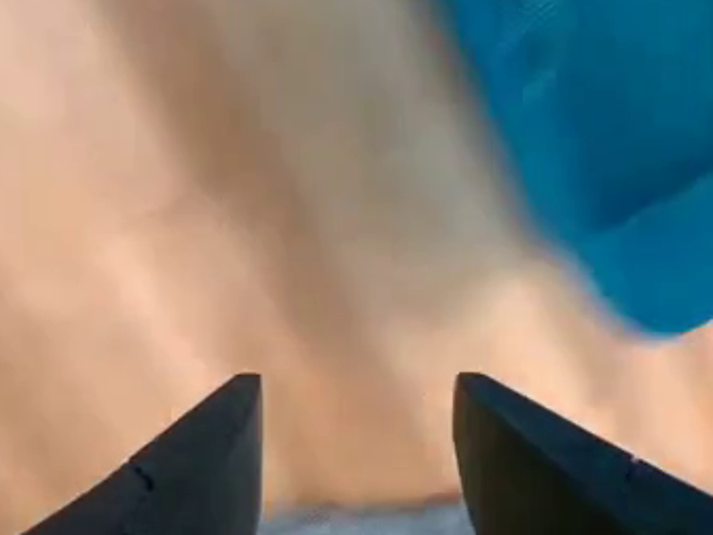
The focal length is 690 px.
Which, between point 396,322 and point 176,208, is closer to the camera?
point 176,208

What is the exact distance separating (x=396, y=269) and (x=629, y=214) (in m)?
0.089

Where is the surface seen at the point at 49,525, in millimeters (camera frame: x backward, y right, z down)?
(-60, -28, 24)

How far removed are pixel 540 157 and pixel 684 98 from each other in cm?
5.9

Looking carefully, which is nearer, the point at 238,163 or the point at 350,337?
the point at 238,163

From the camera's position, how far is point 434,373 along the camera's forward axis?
272 mm

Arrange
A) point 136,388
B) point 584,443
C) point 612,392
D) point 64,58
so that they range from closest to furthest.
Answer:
point 584,443 → point 64,58 → point 136,388 → point 612,392

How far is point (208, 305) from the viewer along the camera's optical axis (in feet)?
0.825

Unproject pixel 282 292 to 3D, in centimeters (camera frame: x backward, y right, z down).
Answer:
(-25.5, -2.8, 1.0)

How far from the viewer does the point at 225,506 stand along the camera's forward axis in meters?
0.074

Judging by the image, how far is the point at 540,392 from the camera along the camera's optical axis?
0.924 ft

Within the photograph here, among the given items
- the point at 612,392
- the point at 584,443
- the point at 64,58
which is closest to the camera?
the point at 584,443

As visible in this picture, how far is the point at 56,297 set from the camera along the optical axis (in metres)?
0.242

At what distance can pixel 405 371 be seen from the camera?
270 mm

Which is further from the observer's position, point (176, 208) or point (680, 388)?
point (680, 388)

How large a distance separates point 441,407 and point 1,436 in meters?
0.172

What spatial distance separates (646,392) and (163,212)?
205mm

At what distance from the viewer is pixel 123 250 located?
242 millimetres

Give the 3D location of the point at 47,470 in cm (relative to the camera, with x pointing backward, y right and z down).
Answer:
(-25.8, -12.1, 8.0)

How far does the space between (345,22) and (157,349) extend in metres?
0.136

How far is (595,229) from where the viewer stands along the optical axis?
10.28 inches

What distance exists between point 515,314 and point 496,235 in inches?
1.29

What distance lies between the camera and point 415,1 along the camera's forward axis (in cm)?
23.5
